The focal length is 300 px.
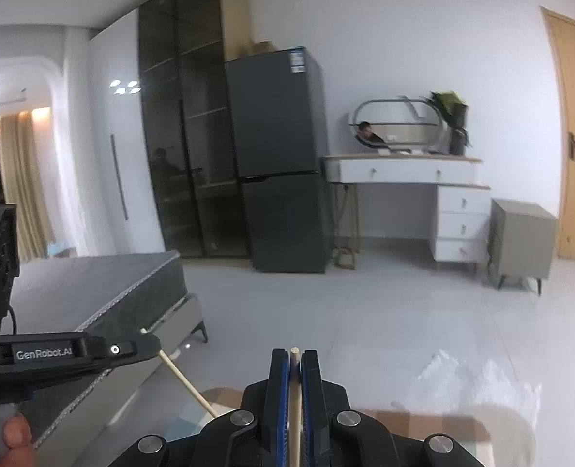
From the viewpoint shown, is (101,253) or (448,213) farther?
(101,253)

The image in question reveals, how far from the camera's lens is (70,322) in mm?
719

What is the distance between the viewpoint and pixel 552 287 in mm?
1338

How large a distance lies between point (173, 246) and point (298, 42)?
188.7 cm

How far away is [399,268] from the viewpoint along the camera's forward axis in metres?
1.85

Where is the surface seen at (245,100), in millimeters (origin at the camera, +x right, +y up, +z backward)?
(-251, 802, -1653)

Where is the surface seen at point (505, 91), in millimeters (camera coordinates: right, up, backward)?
(1537, 1117, -1561)

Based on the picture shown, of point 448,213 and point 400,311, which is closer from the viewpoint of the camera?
point 400,311

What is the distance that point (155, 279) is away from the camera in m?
1.02

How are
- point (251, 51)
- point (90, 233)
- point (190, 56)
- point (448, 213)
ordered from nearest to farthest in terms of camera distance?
1. point (448, 213)
2. point (190, 56)
3. point (251, 51)
4. point (90, 233)

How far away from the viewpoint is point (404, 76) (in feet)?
5.88

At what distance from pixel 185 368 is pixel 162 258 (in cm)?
47.0

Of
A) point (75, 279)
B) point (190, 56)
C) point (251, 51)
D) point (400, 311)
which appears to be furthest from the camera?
point (251, 51)

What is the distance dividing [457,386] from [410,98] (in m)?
1.80

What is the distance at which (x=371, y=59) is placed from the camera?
1.83 metres

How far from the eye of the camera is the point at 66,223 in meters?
2.41

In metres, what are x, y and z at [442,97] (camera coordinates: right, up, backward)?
(0.982, 0.927, -1.618)

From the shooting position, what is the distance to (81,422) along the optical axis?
1.929 feet

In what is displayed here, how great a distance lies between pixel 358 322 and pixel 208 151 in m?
1.45

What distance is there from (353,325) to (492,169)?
1.56 metres

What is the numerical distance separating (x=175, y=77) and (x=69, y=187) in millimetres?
1403

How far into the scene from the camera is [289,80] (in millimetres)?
1556

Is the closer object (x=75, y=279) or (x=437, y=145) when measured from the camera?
(x=75, y=279)
